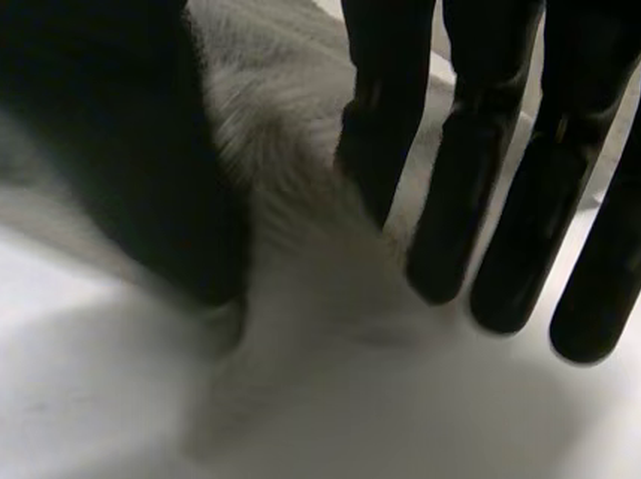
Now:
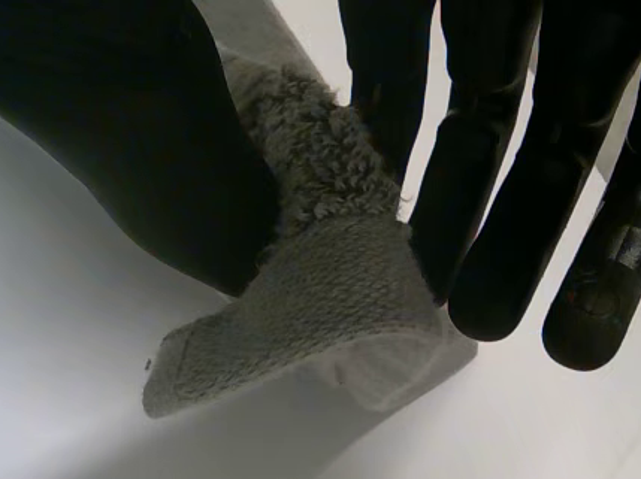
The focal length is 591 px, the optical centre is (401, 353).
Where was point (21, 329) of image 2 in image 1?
out of view
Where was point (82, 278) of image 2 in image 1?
out of view
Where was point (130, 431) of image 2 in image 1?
out of view
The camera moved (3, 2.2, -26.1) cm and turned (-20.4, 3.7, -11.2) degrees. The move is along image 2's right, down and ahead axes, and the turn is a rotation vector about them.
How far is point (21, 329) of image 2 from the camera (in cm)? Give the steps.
Same point in image 1: out of view, so can't triangulate
Depth by eye ~ 25.2 cm
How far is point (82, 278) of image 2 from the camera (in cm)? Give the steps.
Same point in image 1: out of view, so can't triangulate
Depth by eye ~ 27.4 cm
